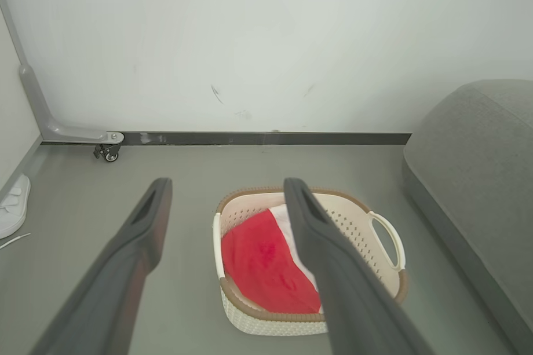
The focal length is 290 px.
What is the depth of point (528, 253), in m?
0.424
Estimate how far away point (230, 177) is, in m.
0.781
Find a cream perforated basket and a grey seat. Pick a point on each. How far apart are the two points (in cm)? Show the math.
Cream perforated basket: at (255, 321), depth ≈ 36.9 cm
Grey seat: at (505, 149), depth ≈ 47.5 cm
Gap in the image plane ≈ 49.1 cm
Depth gap = 47.5 - 36.9 = 10.6 cm
Distance = sqrt(gap in the image plane^2 + depth gap^2) = sqrt(49.1^2 + 10.6^2) = 50.2 cm
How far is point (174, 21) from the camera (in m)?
0.642
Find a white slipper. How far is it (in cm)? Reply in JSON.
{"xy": [8, 216], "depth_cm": 58.3}
